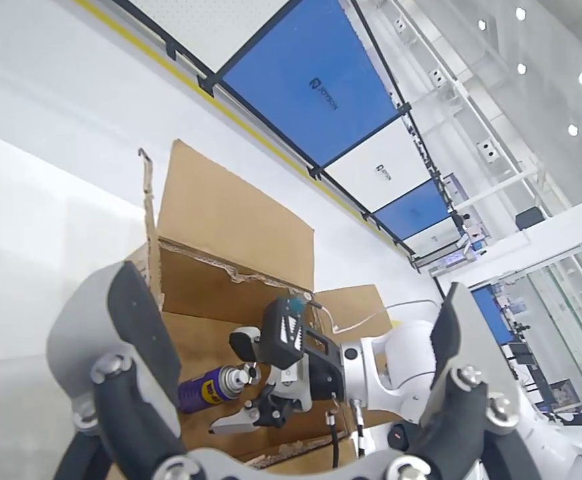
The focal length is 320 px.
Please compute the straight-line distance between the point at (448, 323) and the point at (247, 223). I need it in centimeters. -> Close to 36.7 cm.
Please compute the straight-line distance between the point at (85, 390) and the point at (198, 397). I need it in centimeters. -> Close to 35.7 cm.
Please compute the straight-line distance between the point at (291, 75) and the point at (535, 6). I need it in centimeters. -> Close to 520.9 cm.
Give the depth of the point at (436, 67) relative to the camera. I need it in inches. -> Looks like 213.9 in.
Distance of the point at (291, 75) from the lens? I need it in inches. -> Roughly 97.7 in.
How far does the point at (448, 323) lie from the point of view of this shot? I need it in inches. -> It's roughly 4.1 in from the lens.
